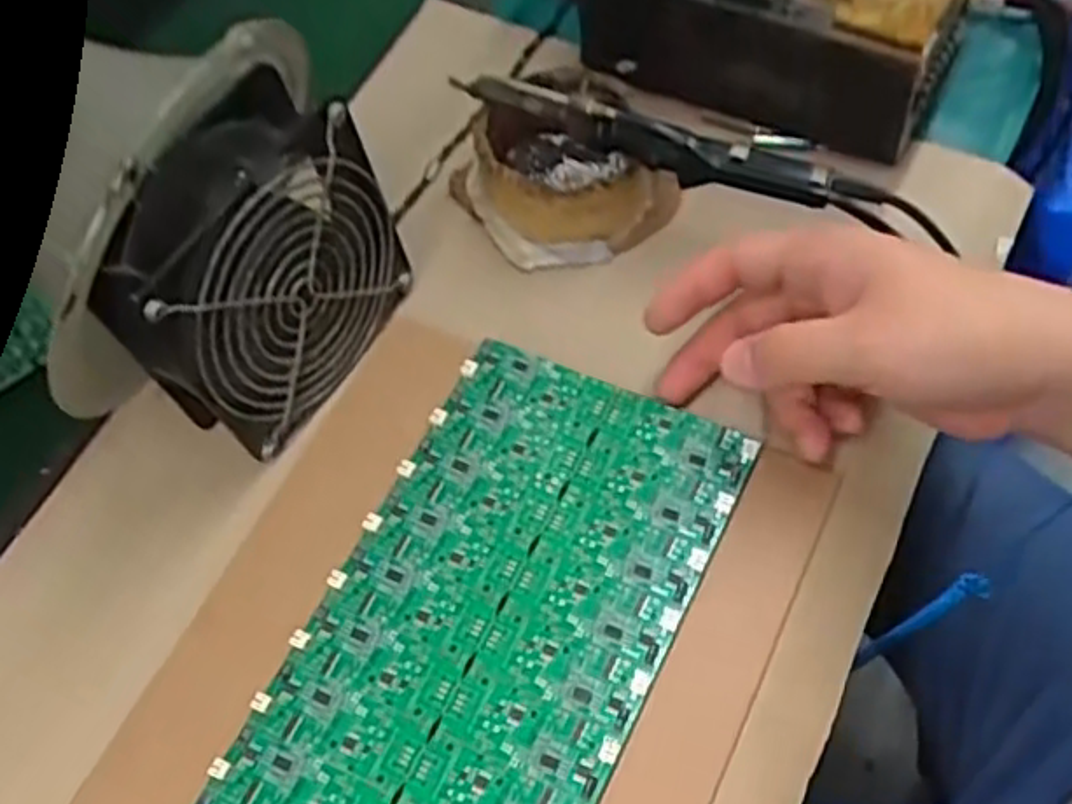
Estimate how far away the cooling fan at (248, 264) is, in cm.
40.7
